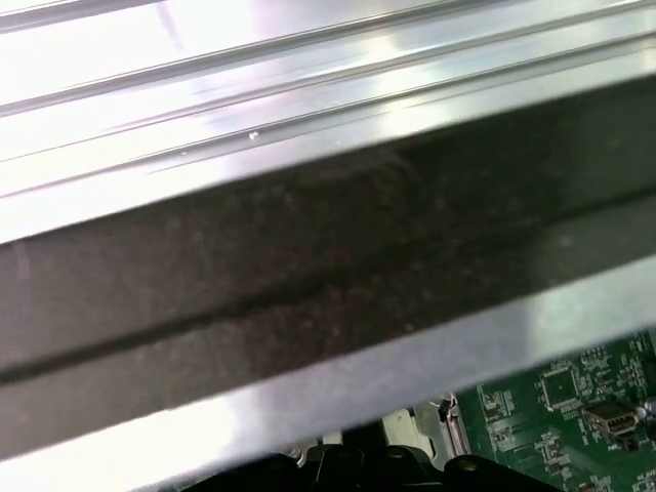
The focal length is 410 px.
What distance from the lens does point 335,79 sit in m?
0.198

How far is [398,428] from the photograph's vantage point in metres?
0.171

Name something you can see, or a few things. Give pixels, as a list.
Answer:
- case wall (306, 276)

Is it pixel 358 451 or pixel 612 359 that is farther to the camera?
pixel 612 359

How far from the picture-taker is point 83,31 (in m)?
0.187

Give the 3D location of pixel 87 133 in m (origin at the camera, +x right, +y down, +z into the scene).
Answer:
(-0.111, -0.054, 0.186)

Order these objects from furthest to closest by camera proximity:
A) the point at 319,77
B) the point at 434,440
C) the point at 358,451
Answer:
the point at 319,77, the point at 434,440, the point at 358,451

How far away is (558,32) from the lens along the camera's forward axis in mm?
206

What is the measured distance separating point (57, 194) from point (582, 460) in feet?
0.895

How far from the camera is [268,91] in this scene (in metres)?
0.195

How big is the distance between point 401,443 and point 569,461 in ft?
0.279

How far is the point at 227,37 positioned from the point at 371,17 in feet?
0.236

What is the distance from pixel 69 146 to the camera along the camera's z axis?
7.27 inches

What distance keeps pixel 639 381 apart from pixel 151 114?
10.39 inches

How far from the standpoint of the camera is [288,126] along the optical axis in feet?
0.637

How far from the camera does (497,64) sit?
204 millimetres

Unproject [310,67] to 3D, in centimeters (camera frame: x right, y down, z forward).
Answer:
(-0.9, -9.0, 19.7)

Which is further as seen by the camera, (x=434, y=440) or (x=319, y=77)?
(x=319, y=77)
